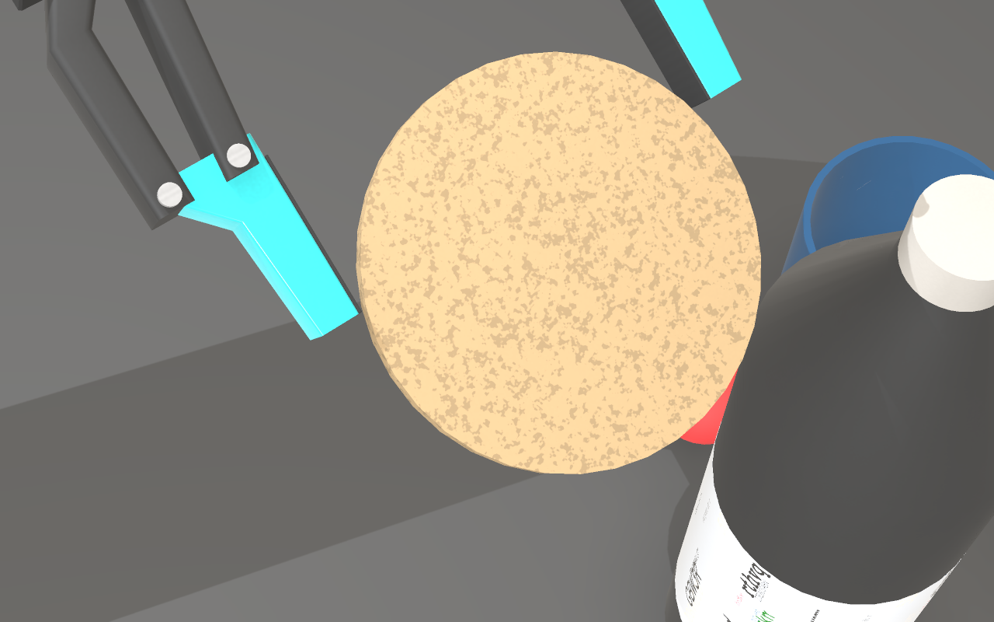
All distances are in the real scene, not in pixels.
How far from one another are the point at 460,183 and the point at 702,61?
0.191ft

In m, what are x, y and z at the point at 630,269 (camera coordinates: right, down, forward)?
(0.028, -0.009, 0.344)

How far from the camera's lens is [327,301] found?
1.052 feet

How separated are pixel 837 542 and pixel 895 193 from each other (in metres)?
0.263

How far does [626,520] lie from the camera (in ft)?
2.292

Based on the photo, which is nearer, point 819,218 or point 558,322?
point 558,322

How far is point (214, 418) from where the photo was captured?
0.718 m

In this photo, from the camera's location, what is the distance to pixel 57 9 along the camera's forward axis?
12.14 inches

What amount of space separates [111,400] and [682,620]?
10.44 inches

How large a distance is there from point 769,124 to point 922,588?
1.064ft

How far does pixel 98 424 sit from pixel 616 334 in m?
0.425

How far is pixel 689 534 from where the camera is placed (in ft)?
1.975

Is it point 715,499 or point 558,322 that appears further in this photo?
point 715,499

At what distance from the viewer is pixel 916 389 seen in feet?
1.413

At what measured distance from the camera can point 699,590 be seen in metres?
0.596

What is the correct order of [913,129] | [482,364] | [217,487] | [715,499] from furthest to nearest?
[913,129]
[217,487]
[715,499]
[482,364]

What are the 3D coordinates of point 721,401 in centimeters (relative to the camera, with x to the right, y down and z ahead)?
(9.2, 3.7, 68.2)

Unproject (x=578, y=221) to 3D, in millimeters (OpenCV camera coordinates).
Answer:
(17, -18, 342)

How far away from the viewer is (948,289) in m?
0.404

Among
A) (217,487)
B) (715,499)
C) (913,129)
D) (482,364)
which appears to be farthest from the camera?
(913,129)

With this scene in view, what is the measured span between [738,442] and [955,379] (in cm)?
8.5

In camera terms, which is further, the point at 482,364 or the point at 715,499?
the point at 715,499

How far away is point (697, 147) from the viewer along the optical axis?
351 mm
